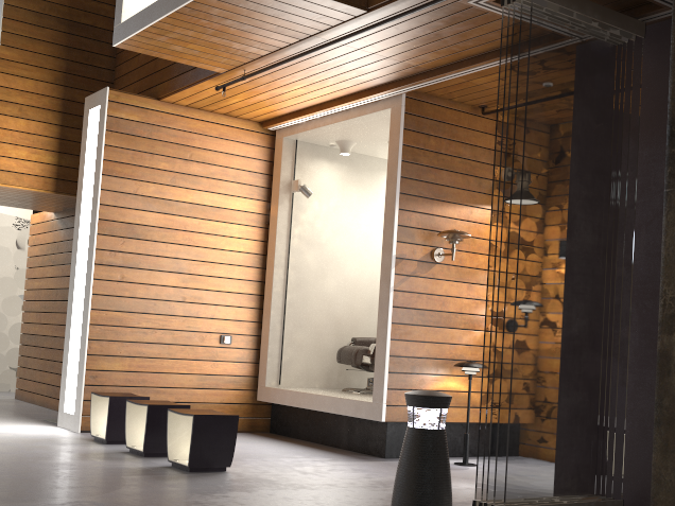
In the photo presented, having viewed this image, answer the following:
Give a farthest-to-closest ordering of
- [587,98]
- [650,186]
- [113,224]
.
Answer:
[113,224], [650,186], [587,98]

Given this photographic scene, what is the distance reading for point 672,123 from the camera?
11.0 ft

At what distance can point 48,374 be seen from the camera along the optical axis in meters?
10.5

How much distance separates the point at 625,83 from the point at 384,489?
2947 mm

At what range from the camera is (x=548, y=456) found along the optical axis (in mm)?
5127

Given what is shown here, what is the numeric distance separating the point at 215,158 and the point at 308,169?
958 mm

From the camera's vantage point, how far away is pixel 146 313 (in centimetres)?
863

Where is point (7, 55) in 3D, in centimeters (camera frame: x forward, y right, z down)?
(917, -318, -190)

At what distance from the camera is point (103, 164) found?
8437mm

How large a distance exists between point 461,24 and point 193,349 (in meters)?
4.18

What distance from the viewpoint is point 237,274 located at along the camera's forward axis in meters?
9.16

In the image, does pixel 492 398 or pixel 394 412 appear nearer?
pixel 492 398

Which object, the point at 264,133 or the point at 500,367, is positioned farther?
the point at 264,133

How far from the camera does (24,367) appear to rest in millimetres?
11332

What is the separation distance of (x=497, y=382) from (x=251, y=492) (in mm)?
1644

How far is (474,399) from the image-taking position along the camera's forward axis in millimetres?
8112

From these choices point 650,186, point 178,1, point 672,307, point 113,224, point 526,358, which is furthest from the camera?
point 113,224

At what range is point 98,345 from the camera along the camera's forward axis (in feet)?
27.3

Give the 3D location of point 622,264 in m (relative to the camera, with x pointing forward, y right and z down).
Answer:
(5.55, 1.69, 0.07)

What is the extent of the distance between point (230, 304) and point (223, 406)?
983 mm

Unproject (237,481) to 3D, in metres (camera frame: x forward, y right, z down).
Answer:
(6.02, -0.65, 1.47)

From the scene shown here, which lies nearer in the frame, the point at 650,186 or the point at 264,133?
the point at 650,186

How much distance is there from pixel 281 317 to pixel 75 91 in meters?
3.09
